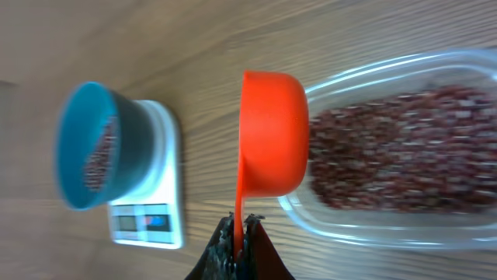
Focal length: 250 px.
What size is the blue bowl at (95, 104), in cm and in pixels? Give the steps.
Physical size ≈ 13.7 cm
Opposite edges: (95, 205), (112, 92)
Size in the image = √((112 − 95)² + (205 − 92)²) = 114 px
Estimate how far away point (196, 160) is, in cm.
35.5
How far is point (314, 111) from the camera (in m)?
0.232
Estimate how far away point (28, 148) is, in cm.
72.3
